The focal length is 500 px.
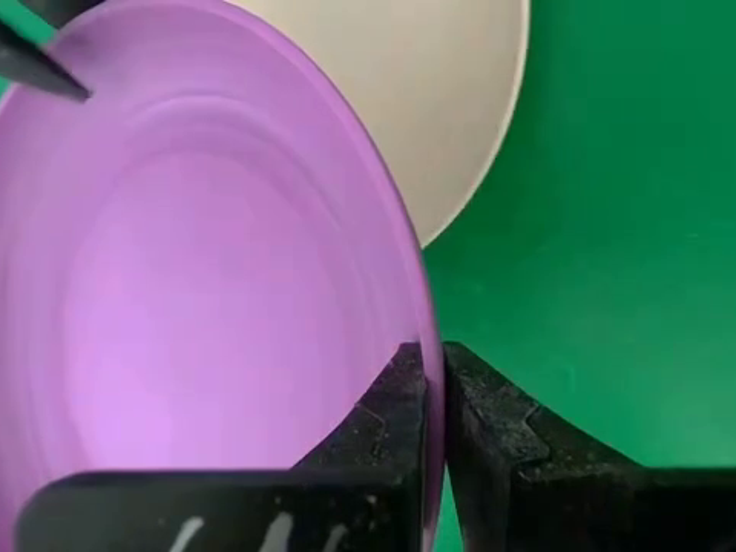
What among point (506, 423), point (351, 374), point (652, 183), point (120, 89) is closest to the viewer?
point (506, 423)

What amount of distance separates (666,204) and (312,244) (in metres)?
0.134

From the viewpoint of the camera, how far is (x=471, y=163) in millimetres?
190

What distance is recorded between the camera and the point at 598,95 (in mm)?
178

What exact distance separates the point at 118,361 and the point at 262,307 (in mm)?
65

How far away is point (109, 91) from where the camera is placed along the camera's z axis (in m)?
0.155

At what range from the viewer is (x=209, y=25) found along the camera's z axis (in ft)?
0.416

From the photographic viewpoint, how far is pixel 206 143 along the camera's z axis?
0.487 feet

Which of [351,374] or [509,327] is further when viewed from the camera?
[509,327]

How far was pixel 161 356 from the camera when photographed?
166 millimetres

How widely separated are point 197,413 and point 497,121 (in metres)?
0.146

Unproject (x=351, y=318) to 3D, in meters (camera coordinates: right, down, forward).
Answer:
(-0.004, 0.011, 0.131)

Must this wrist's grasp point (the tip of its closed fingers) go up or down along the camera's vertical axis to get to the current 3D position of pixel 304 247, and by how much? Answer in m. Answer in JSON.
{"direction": "up", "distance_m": 0.028}

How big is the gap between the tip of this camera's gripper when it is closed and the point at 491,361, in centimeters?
12.2

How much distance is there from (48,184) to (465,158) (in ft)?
0.486

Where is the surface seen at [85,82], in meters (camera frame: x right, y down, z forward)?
(-0.086, -0.059, 0.155)

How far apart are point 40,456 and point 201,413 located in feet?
0.227

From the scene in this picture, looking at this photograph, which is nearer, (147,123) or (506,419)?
(506,419)

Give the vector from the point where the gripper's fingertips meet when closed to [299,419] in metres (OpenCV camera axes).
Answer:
(-0.035, 0.021, 0.034)

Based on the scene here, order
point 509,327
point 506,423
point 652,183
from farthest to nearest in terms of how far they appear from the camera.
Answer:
point 509,327 → point 652,183 → point 506,423

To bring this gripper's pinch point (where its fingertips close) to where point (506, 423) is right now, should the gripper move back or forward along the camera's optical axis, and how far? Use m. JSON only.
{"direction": "back", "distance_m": 0.041}

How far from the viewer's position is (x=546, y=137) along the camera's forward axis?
18.9 cm

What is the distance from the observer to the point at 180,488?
0.036 meters

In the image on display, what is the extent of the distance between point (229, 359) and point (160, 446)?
4.2 centimetres

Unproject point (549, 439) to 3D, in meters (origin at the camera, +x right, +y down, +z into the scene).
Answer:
(0.023, 0.021, 0.062)

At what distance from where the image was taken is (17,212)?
0.177 m
